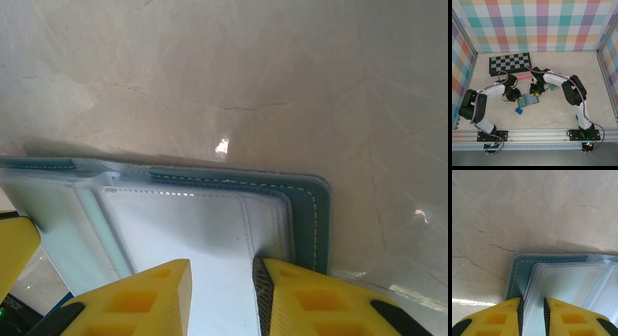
How far apart are the jaw tips and the card holder @ (196, 217)? A rough figure will do.
The gap is 2 cm.
